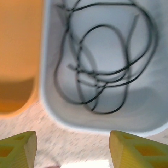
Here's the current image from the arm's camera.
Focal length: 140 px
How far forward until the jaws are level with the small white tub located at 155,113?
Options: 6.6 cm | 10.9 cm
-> 6.6 cm
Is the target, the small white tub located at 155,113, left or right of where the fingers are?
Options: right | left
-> right
